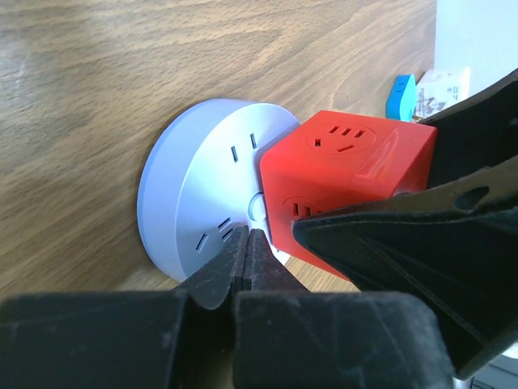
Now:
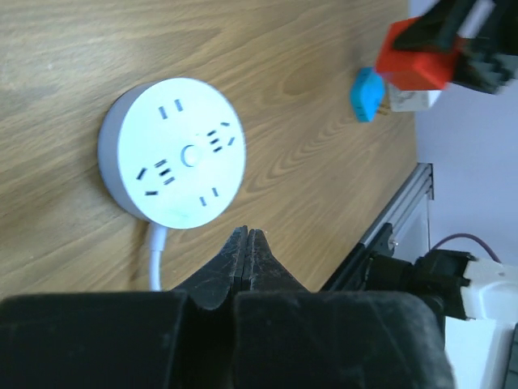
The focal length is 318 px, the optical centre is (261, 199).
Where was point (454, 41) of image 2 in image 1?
out of view
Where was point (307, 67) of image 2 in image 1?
[355, 76]
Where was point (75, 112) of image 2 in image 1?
[113, 149]
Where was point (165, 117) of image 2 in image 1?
[236, 160]
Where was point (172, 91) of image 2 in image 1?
[245, 120]
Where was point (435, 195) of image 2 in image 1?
hidden
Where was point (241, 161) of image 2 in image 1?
hidden
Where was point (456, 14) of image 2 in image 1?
out of view
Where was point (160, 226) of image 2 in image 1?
hidden
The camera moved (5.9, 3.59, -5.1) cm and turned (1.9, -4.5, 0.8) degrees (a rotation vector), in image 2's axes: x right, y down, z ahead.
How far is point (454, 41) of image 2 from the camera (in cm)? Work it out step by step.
Same point in image 1: out of view, so can't triangulate
Depth by eye ≈ 28.1 cm
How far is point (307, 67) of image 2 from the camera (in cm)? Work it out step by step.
Same point in image 1: (355, 76)
Lens distortion: small
With the camera's turn undone = (355, 76) rotated by (-1.9, 4.5, -0.8) degrees = (380, 83)
Parallax in x = 380 - 307 = 73 px
Pixels from centre = 380 - 261 = 119 px
Depth = (focal length · move right - pixels from centre · move ahead) / parallax = (318 · 5.9 - 119 · (-5.1)) / 73 = (1876.2 - (-606.9)) / 73 = 2483.1 / 73 = 34.0 cm
